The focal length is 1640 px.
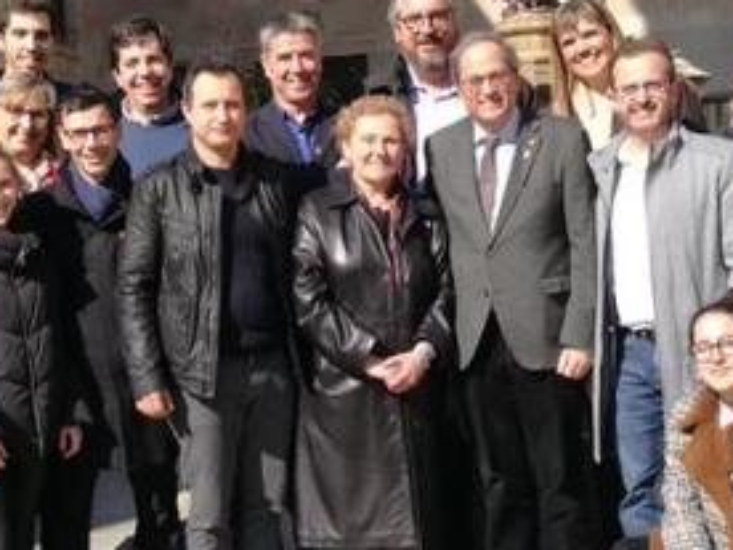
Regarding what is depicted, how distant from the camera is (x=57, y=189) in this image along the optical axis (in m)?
5.39

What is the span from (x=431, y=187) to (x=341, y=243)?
404 mm

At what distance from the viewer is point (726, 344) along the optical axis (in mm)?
4465

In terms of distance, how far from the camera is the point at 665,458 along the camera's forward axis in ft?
16.4

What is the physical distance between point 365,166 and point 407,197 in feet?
0.66

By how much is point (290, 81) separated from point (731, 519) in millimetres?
2141

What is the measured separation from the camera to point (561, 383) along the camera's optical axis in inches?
202

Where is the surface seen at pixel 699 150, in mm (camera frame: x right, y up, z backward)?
(992, 370, -4918)

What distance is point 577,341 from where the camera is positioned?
5034mm

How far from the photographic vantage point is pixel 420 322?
5133 mm

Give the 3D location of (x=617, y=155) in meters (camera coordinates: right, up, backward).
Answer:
(0.78, 0.37, -5.12)

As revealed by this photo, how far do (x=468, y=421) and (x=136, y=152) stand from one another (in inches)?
63.1

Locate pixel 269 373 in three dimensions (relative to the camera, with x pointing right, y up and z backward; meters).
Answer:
(-0.31, -0.31, -5.15)

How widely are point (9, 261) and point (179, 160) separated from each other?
25.3 inches

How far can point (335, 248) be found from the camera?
5046 mm

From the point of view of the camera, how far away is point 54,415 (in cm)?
493

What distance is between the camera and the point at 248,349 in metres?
5.12

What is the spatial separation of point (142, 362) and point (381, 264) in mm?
796
